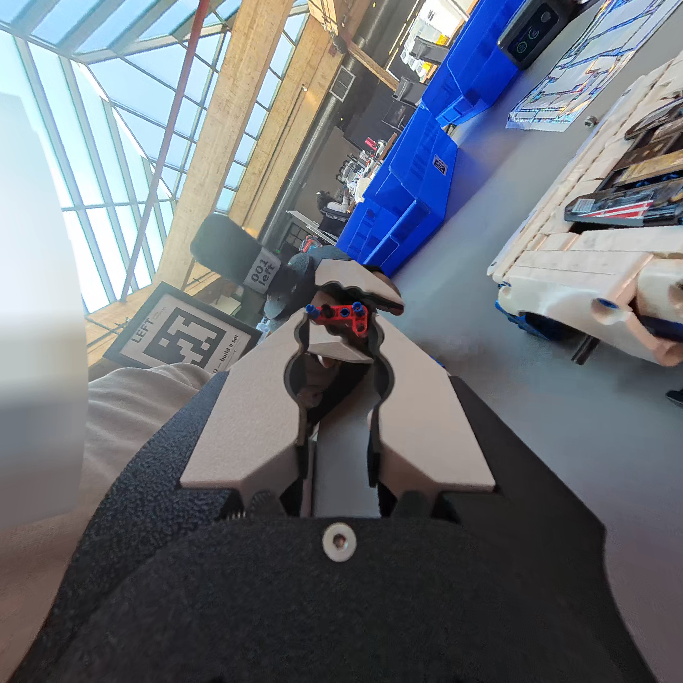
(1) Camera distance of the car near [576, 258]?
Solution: Estimated at 10.1 centimetres.
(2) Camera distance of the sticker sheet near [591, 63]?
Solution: Estimated at 26.3 centimetres.
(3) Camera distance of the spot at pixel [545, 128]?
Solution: Estimated at 27.4 centimetres.
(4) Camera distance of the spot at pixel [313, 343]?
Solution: Estimated at 21.5 centimetres.
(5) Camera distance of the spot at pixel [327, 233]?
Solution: Estimated at 447.6 centimetres.
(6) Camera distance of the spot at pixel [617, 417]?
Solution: Estimated at 10.7 centimetres.
